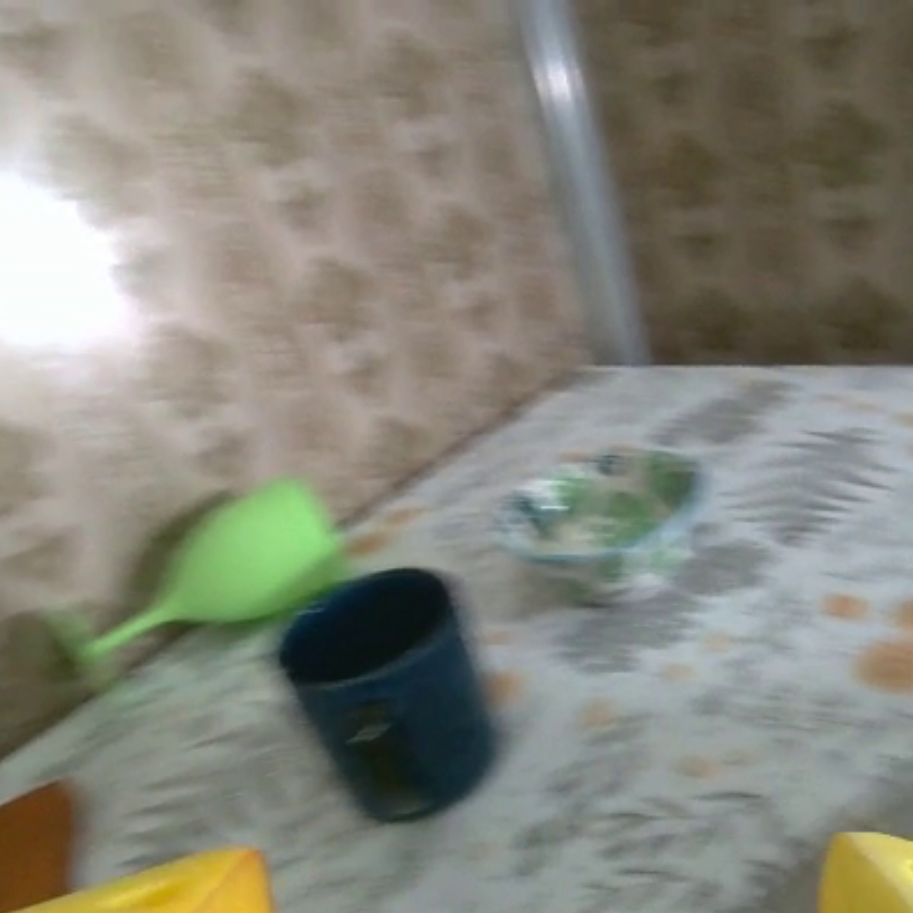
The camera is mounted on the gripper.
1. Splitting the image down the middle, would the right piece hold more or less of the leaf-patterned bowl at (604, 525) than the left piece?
more
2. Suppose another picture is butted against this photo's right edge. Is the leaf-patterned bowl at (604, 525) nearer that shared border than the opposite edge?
yes
